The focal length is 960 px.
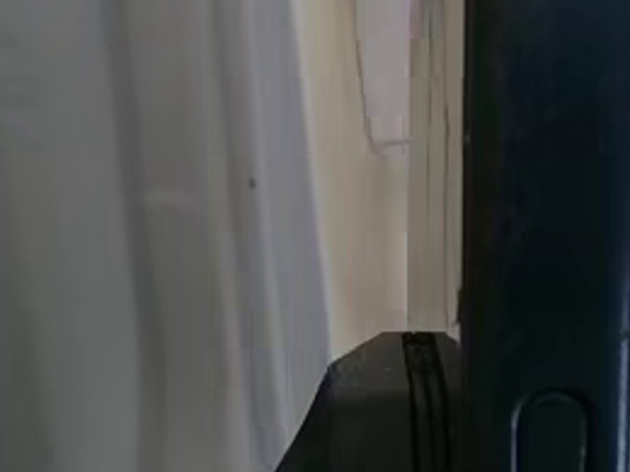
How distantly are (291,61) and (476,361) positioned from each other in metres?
0.103

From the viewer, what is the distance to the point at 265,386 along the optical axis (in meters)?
0.147

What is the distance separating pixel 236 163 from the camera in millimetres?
145

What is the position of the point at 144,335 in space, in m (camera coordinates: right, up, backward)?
(-0.024, -0.014, -0.138)

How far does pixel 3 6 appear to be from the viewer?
0.108 m

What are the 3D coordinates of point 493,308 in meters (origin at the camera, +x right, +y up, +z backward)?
(0.010, -0.004, -0.055)

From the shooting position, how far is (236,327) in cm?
14.7

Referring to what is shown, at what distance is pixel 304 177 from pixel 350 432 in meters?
0.085

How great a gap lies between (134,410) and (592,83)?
0.310 ft

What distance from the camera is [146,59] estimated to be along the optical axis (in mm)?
142

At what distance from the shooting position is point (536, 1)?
0.054 metres

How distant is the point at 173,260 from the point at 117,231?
0.015m

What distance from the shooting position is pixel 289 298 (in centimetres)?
15.0

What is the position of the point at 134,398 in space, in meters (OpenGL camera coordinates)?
(-0.025, -0.023, -0.133)

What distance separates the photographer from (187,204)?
14.5 centimetres

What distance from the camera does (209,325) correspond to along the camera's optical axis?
5.75 inches

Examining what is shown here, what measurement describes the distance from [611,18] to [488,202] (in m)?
0.013

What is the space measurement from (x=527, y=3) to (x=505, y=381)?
0.86 inches
